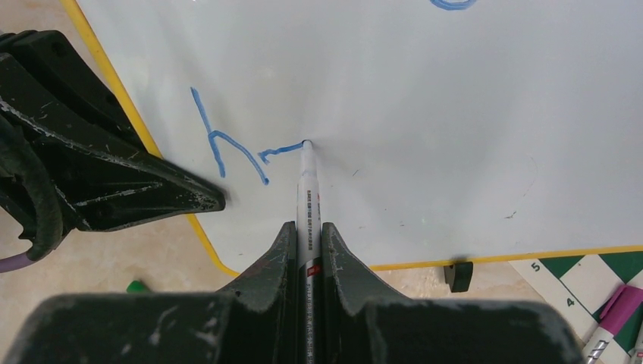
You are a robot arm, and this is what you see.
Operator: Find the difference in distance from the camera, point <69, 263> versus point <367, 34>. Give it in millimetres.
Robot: Point <69, 263> is 159 mm farther back.
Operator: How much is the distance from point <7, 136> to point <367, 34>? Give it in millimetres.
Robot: 132 mm or so.
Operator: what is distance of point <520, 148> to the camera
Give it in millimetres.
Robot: It's roughly 177 mm from the lens.
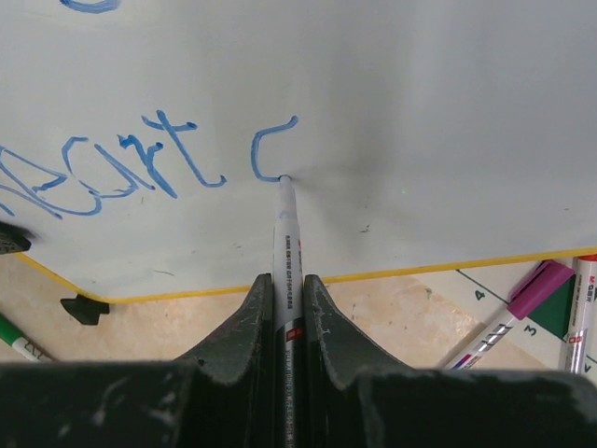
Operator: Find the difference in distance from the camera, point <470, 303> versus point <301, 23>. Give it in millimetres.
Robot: Point <470, 303> is 131 mm farther back.
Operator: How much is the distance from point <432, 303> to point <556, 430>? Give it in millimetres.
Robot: 238 mm or so.
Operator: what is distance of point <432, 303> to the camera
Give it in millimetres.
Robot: It's roughly 256 mm from the lens.
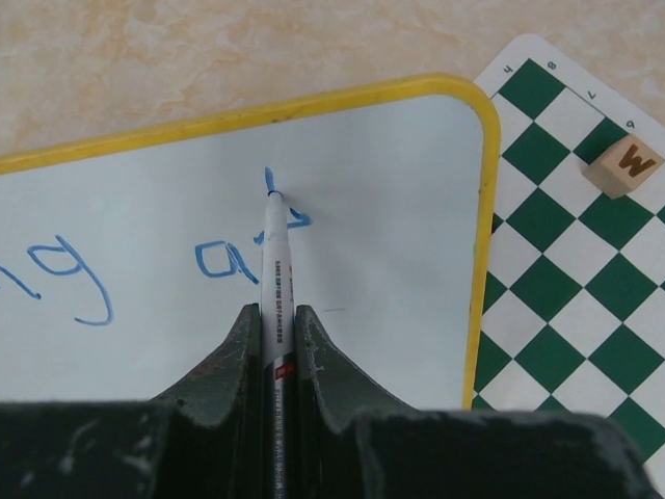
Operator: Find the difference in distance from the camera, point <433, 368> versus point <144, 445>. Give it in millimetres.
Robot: Point <433, 368> is 225 mm farther back.
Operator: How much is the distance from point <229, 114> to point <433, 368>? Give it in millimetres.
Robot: 178 mm or so.
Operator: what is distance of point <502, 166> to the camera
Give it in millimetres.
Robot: It's roughly 365 mm from the lens.
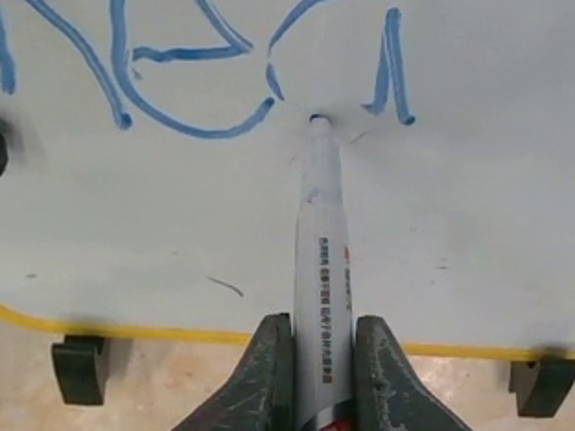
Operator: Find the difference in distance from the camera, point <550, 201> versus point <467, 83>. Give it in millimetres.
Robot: Point <550, 201> is 29 mm farther back.
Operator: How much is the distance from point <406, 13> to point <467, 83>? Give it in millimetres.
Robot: 23 mm or so.
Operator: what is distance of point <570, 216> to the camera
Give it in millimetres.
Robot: It's roughly 202 mm from the lens.
